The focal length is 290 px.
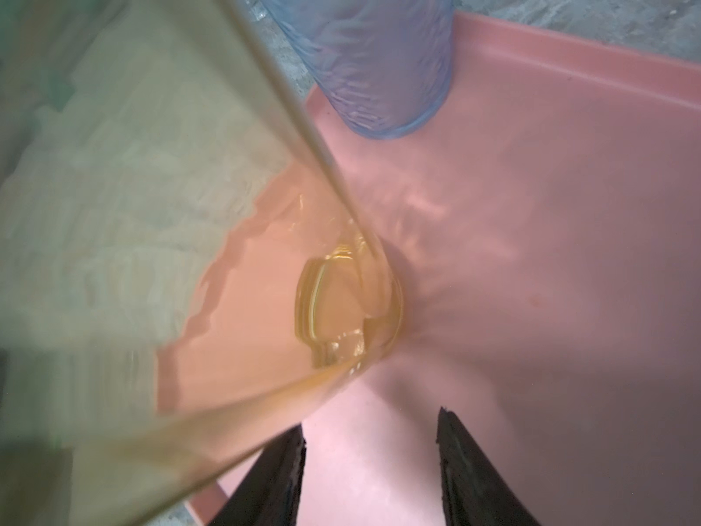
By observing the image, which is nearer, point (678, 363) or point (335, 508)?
point (678, 363)

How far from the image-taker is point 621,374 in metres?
0.11

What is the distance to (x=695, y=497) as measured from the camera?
0.10 metres

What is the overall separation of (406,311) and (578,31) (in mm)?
158

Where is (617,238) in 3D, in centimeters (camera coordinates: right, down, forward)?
(11.2, -1.0, 11.9)

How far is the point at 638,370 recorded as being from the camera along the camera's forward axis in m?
0.11

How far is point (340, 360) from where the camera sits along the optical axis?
0.482 ft

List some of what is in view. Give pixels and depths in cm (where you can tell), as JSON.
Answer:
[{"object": "orange glass", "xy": [209, 273]}, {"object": "tray", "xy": [619, 228], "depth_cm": 12.0}]

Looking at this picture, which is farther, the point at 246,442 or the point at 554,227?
the point at 246,442

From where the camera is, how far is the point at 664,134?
12.1 cm

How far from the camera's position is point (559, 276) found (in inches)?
4.85

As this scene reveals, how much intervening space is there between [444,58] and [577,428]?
0.16 meters

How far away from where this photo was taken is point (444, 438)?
8.6cm

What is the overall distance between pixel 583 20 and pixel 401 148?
0.353 ft

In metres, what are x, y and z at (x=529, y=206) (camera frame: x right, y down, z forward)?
(0.083, -0.024, 0.133)

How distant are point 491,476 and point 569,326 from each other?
8.1 centimetres

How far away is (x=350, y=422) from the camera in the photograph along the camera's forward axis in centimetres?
13.9
